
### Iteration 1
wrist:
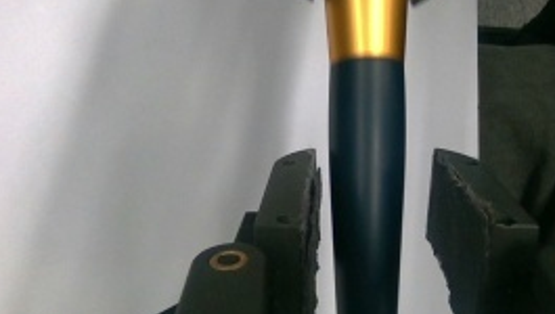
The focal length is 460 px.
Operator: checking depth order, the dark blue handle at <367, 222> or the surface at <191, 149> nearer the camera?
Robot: The dark blue handle at <367, 222>.
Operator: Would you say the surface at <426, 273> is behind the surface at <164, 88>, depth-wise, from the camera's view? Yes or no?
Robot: No.
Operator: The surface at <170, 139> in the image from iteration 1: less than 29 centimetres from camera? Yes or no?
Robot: Yes.

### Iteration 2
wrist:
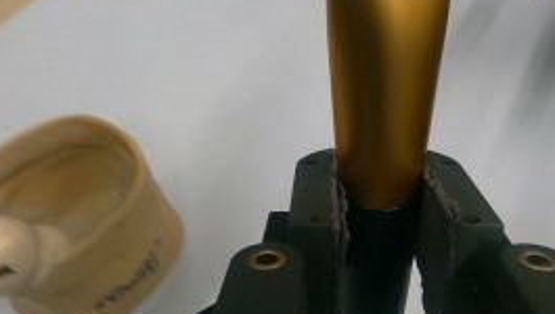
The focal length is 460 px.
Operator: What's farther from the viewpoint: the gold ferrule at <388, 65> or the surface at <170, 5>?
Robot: The surface at <170, 5>.
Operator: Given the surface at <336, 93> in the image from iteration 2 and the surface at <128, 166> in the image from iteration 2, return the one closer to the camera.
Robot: The surface at <336, 93> in the image from iteration 2.
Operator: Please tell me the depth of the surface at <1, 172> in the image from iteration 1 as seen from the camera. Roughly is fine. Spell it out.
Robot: Twenty centimetres.
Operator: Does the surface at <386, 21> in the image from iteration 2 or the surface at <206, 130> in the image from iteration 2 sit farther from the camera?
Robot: The surface at <206, 130> in the image from iteration 2.
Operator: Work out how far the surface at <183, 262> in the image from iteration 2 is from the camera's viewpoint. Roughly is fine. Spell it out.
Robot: Twenty-six centimetres.
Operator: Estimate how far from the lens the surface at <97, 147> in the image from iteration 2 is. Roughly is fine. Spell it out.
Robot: Twenty-three centimetres.
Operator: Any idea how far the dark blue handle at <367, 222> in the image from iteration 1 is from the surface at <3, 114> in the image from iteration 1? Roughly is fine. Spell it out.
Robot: Eighteen centimetres.
